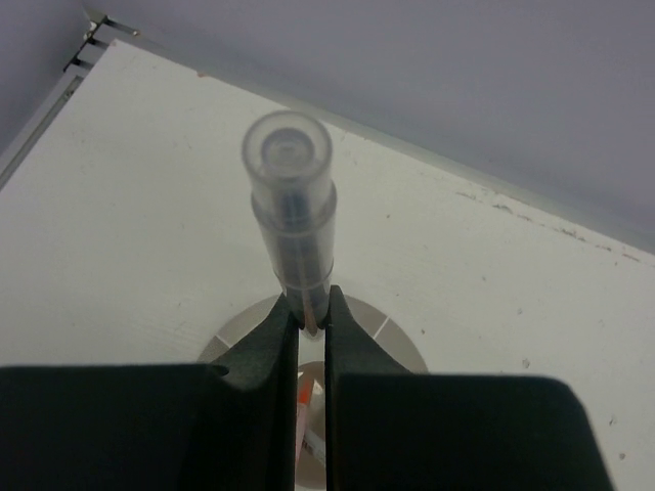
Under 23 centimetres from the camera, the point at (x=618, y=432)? No.
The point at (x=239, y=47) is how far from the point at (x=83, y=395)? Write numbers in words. Forty-two centimetres.
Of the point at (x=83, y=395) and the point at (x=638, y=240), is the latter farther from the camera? Yes.
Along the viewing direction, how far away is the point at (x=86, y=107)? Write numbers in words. Thirty-six centimetres.
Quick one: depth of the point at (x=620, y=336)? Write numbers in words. Thirty-eight centimetres.
